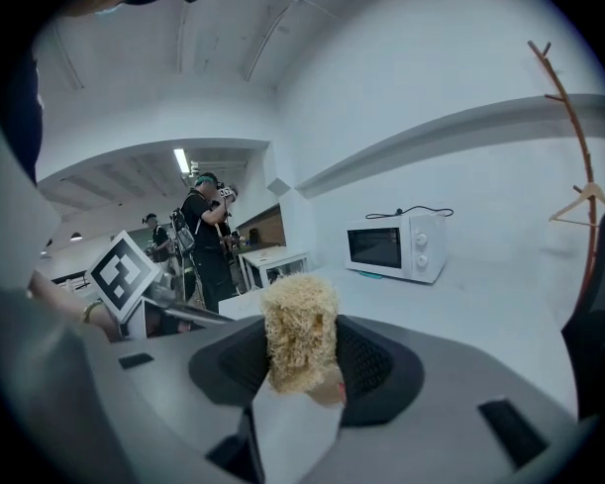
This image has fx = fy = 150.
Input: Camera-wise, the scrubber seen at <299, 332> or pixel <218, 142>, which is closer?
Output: Pretty sure it's the scrubber seen at <299, 332>.
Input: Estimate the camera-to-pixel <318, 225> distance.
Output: 1.669 metres.
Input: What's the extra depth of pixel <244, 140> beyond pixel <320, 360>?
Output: by 1.417 metres
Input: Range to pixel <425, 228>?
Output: Roughly 0.411 metres from the viewpoint.
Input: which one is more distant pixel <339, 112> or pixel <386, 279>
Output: Looks like pixel <339, 112>.
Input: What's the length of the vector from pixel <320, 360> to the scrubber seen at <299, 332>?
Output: Somewhere around 0.028 metres.
